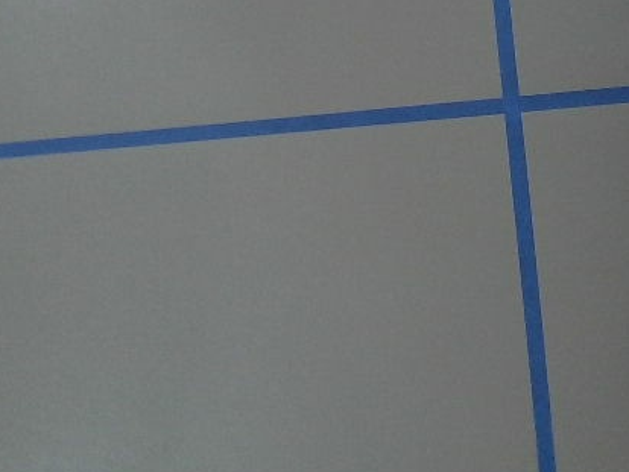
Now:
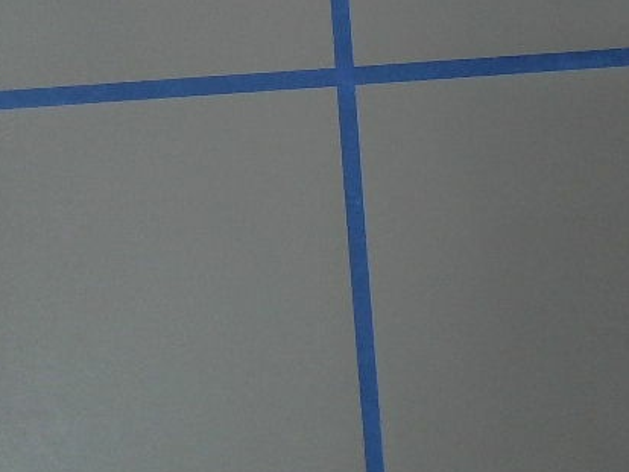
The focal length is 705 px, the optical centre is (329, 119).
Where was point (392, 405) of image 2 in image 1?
[564, 406]
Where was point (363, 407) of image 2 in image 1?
[537, 407]
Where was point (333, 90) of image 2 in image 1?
[501, 117]
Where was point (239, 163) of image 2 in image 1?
[418, 183]
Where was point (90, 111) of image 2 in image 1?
[288, 140]
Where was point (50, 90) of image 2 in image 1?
[255, 122]
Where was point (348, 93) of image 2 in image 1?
[515, 120]
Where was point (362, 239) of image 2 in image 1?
[531, 251]
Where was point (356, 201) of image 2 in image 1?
[524, 217]
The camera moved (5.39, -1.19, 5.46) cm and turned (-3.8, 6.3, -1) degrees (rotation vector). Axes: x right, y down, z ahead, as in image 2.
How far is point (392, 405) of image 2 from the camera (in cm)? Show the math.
Same point in image 1: (564, 406)
Lens distortion: small
With the camera's turn undone = (564, 406) rotated by (3.8, -6.3, 1) degrees = (472, 349)
Shift in x = 472 - 392 = 80 px
Pixels from centre = 472 - 329 = 143 px
Depth = (focal length * move right - pixels from centre * move ahead) / shift = (705 * 5.39 - 143 * 5.46) / 80 = (3799.95 - 780.78) / 80 = 3019.17 / 80 = 37.7 cm
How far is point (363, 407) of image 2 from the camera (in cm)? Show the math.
Same point in image 1: (537, 407)
Lens distortion: small
With the camera's turn undone = (537, 407) rotated by (3.8, -6.3, 1) degrees = (447, 350)
Shift in x = 447 - 363 = 84 px
Pixels from centre = 447 - 329 = 118 px
Depth = (focal length * move right - pixels from centre * move ahead) / shift = (705 * 5.39 - 118 * 5.46) / 84 = (3799.95 - 644.28) / 84 = 3155.67 / 84 = 37.6 cm
